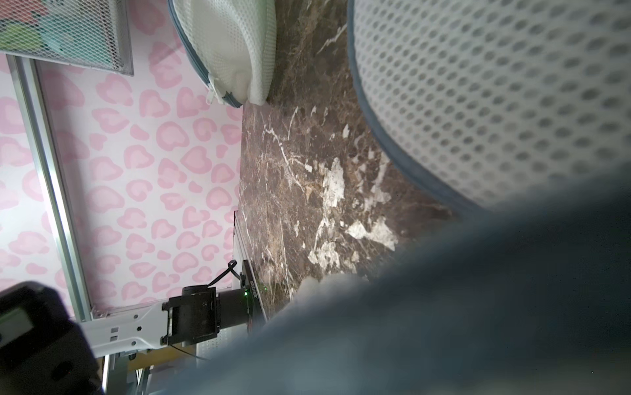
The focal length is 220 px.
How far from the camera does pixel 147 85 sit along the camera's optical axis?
0.512 metres

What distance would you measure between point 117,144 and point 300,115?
21.19 inches

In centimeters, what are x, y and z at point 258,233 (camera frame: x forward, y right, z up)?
(43.1, -10.7, -6.4)

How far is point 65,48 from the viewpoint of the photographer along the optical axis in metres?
0.365

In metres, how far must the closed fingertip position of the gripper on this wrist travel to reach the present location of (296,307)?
0.097

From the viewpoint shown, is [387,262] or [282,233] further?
[282,233]

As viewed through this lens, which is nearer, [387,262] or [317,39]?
[387,262]

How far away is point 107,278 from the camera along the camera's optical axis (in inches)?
24.67

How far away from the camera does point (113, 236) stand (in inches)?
23.45

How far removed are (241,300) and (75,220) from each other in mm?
480

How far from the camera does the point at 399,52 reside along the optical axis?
12.1cm

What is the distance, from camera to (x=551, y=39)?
69mm

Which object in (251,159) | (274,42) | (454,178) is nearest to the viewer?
(454,178)

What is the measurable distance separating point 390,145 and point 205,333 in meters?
0.422

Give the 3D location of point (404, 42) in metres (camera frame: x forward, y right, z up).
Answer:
(0.118, 0.049, 0.078)

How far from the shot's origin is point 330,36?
0.606ft

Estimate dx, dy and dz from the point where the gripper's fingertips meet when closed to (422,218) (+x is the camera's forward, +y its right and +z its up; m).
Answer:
(0.015, 0.054, 0.041)

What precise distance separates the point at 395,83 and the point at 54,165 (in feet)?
2.252

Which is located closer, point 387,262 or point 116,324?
point 387,262

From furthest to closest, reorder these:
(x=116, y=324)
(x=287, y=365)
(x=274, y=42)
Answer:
1. (x=116, y=324)
2. (x=274, y=42)
3. (x=287, y=365)

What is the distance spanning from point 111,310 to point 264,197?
0.673m

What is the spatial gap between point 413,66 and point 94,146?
68.8 centimetres

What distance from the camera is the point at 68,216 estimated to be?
518mm

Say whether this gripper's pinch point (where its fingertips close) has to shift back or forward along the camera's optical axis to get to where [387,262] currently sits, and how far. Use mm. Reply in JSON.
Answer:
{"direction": "forward", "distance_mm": 34}

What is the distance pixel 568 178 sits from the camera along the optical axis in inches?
2.60

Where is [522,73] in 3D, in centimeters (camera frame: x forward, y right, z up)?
(7.5, 7.1, 4.0)

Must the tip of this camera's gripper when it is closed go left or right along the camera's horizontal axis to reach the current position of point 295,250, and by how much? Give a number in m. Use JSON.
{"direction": "left", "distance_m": 0.021}
